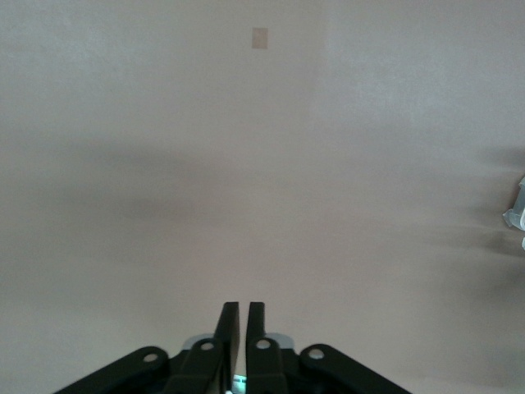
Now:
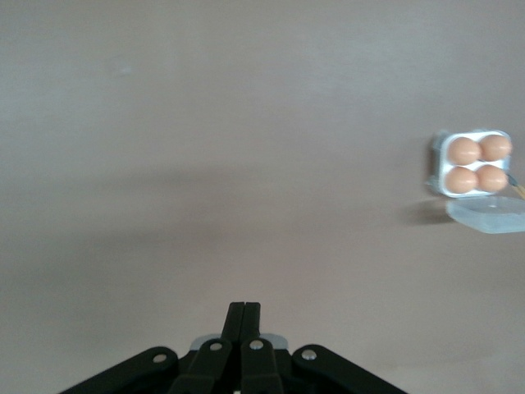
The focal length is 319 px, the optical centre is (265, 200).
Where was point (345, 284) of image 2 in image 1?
[402, 290]
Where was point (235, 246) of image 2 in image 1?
[314, 232]
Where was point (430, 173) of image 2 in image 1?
[509, 206]
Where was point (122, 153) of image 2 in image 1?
[237, 121]
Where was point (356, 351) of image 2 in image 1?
[392, 355]
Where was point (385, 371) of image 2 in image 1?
[413, 379]
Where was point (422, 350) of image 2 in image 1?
[451, 368]
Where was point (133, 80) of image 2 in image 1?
[269, 55]
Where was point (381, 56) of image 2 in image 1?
[499, 88]
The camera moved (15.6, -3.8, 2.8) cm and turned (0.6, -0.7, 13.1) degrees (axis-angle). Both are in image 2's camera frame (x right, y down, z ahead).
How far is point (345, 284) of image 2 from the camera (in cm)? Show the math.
Same point in image 1: (402, 290)
Lens distortion: small
Corrected for the turn = (402, 290) rotated by (-0.6, 0.7, -13.1) degrees = (424, 260)
Disparity in x = 424 - 345 = 79 px
Pixels from centre = 424 - 265 = 159 px
Depth = (focal length · move right - pixels from centre · move ahead) / disparity = (319 · 15.6 - 159 · 2.8) / 79 = (4976.4 - 445.2) / 79 = 4531.2 / 79 = 57.4 cm
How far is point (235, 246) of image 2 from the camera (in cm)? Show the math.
Same point in image 1: (314, 232)
Lens distortion: small
Corrected for the turn = (314, 232) rotated by (-0.6, 0.7, -13.1) degrees = (324, 223)
Disparity in x = 324 - 235 = 89 px
Pixels from centre = 324 - 265 = 59 px
Depth = (focal length · move right - pixels from centre · move ahead) / disparity = (319 · 15.6 - 59 · 2.8) / 89 = (4976.4 - 165.2) / 89 = 4811.2 / 89 = 54.1 cm
